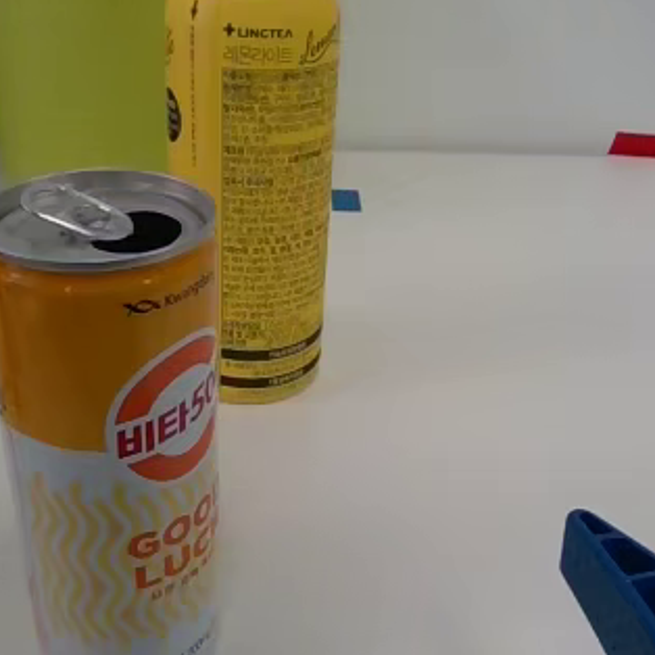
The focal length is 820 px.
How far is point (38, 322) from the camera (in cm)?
16.1
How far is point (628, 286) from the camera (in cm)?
44.7
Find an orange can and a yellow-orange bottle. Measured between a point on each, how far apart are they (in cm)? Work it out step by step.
Orange can: at (115, 437), depth ≈ 17.5 cm
Yellow-orange bottle: at (251, 128), depth ≈ 28.1 cm
Difference across the image ≈ 9.3 cm
Depth difference = 28.1 - 17.5 = 10.6 cm
Total distance = sqrt(difference across the image^2 + depth difference^2) = sqrt(9.3^2 + 10.6^2) = 14.1 cm
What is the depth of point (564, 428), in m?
0.334
